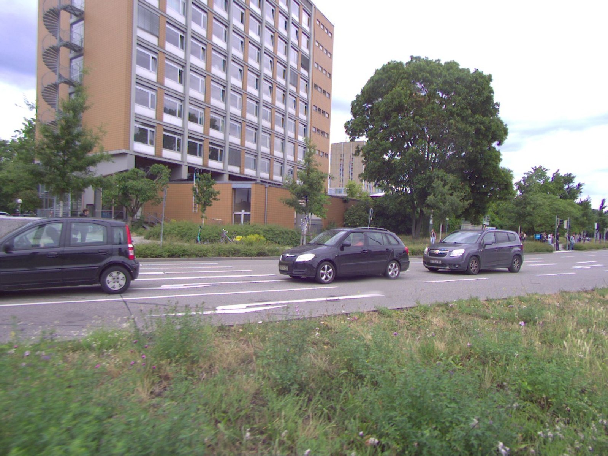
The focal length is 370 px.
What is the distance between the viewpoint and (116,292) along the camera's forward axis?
7.20 meters

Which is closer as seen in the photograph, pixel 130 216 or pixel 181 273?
pixel 181 273

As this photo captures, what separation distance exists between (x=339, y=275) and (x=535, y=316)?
560 centimetres

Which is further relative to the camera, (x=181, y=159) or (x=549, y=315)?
(x=181, y=159)

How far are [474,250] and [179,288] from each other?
10.6 metres

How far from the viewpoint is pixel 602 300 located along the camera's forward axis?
759 centimetres

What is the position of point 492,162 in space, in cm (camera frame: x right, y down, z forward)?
(1794, -599, 3695)

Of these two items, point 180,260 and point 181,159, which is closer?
point 180,260

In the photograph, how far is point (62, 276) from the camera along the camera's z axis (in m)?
6.82

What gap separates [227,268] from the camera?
12.3 metres

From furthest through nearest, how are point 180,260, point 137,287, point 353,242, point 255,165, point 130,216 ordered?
1. point 255,165
2. point 130,216
3. point 180,260
4. point 353,242
5. point 137,287

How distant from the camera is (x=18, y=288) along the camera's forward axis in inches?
282

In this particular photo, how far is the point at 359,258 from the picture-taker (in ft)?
34.4

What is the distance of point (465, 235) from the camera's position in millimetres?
15652

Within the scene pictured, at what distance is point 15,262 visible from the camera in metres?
6.46

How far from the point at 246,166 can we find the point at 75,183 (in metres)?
37.6

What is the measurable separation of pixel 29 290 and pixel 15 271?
2.09 ft

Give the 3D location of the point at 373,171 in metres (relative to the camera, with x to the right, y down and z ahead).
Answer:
(8.41, -6.60, 46.19)

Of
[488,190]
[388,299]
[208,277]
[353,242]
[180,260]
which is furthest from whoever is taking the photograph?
[488,190]

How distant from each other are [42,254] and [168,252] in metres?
9.97

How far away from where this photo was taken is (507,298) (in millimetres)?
7089

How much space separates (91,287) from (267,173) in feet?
161

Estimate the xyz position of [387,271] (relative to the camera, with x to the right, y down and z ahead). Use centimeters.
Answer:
(245, 122, 1117)
